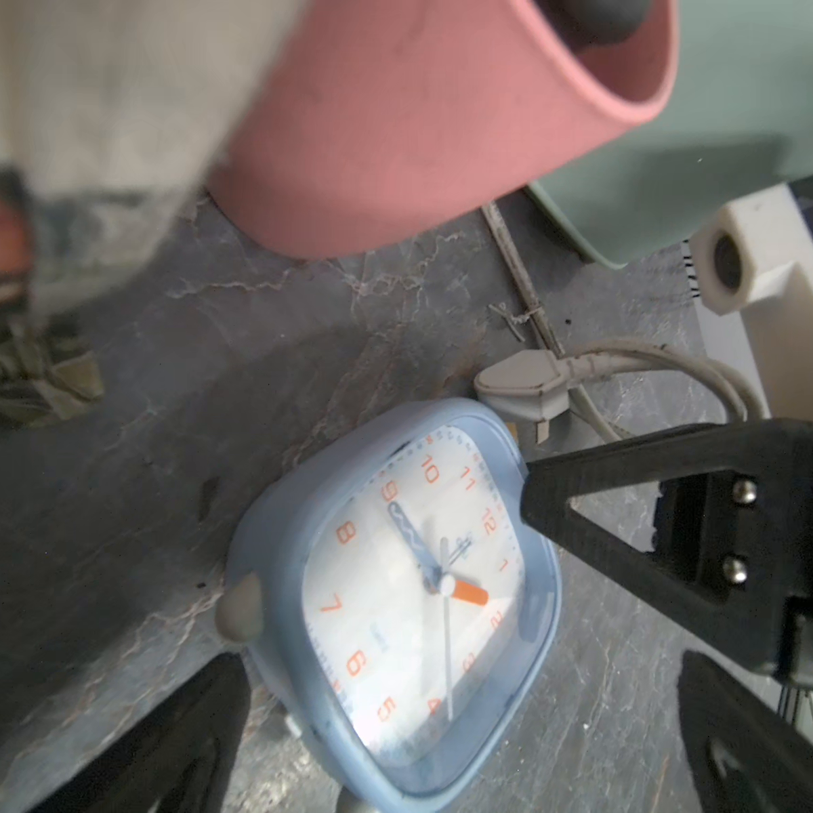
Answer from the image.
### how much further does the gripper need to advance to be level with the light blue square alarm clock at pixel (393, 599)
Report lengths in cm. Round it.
3 centimetres

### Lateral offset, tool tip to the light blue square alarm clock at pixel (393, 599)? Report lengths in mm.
left: 19 millimetres

